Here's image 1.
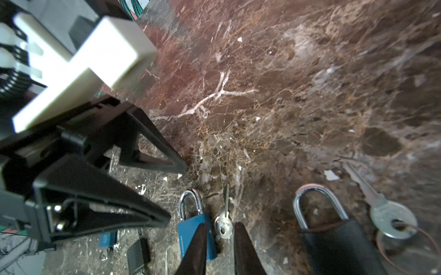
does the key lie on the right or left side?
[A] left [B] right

B

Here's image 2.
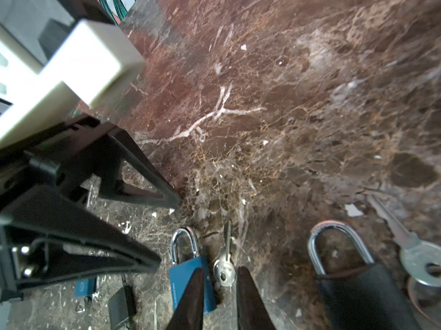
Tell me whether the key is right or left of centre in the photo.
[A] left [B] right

B

